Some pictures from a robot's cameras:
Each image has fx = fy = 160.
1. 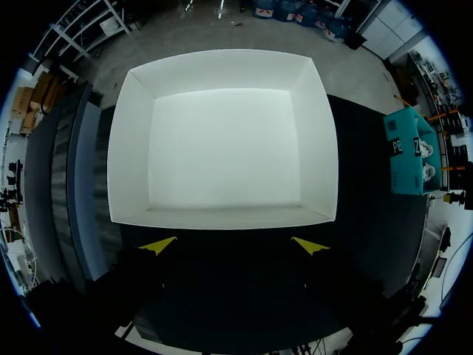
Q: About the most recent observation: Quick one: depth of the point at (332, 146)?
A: 21.1cm
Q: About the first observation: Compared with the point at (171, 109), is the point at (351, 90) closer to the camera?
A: No
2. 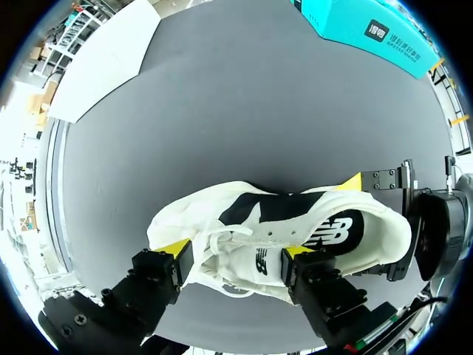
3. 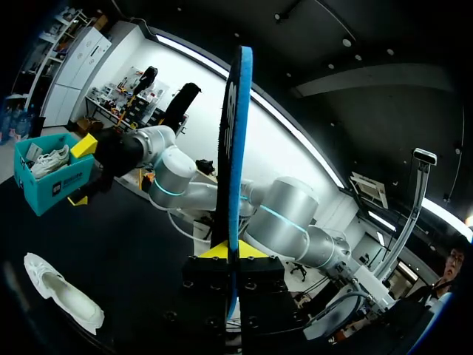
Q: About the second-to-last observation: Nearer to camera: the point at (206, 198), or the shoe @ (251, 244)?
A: The shoe @ (251, 244)
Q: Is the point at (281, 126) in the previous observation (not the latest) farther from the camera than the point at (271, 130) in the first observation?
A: No
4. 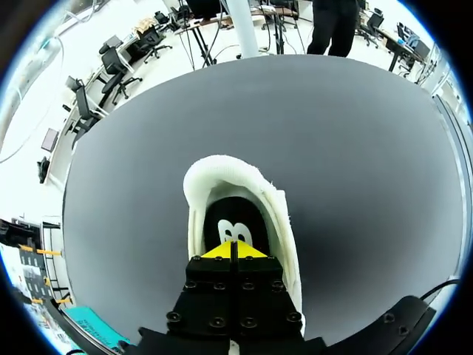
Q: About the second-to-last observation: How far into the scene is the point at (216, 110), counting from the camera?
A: 287.5cm
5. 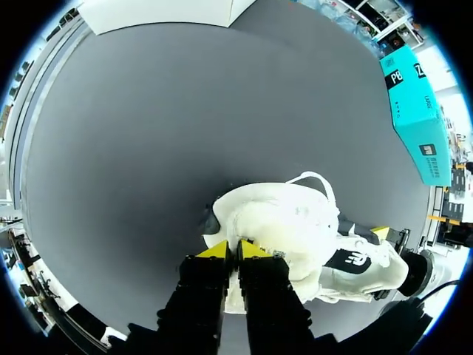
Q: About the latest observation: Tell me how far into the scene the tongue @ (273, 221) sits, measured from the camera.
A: 11.9cm
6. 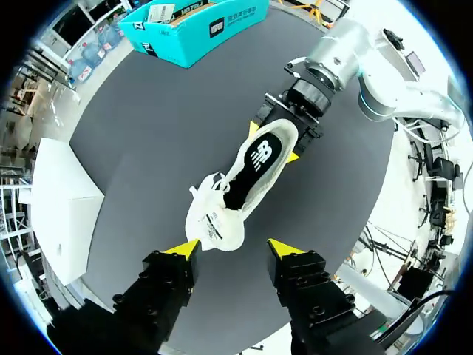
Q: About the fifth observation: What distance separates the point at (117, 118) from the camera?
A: 15.3cm
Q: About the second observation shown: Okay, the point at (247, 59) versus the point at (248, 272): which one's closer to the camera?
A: The point at (248, 272)
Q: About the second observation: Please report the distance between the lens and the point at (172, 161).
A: 21.9cm
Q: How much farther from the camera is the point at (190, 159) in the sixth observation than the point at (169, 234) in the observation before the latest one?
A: 16.1cm
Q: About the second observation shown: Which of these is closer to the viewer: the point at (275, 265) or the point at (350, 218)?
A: The point at (275, 265)
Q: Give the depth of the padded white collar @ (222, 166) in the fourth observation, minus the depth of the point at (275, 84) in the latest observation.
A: -25.3cm
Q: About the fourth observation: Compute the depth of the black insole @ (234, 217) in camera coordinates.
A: 11.9cm
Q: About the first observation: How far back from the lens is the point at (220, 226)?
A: 21.6cm
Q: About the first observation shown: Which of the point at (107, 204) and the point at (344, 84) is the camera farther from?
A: The point at (344, 84)
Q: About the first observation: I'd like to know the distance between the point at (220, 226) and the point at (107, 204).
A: 38.2cm
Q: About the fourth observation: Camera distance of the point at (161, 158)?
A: 24.6cm
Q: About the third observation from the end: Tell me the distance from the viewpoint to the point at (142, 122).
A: 29.5cm
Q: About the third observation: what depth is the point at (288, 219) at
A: 29.3cm
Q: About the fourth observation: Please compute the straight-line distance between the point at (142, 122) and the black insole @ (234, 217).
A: 31.8cm
